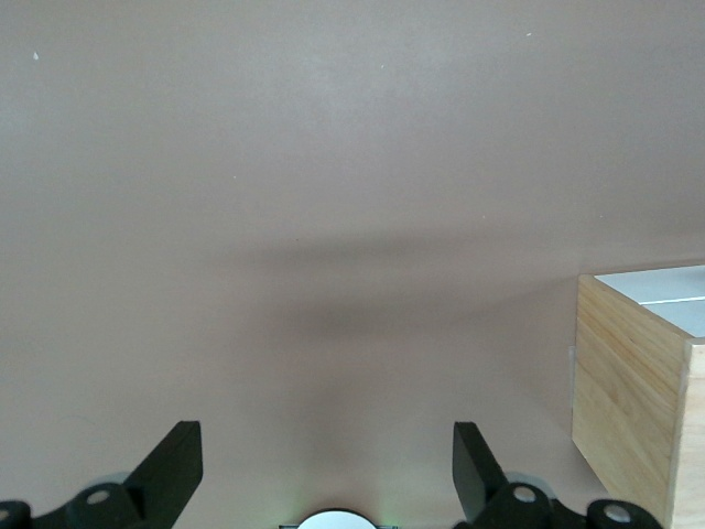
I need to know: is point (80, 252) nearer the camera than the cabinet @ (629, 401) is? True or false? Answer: false
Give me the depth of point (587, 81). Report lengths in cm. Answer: 48.1 cm
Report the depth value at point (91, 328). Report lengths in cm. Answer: 59.0 cm
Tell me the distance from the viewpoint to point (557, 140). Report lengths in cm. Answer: 50.1 cm
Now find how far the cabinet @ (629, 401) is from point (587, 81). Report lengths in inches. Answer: 14.2 in
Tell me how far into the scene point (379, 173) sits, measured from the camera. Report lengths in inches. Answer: 20.4 in
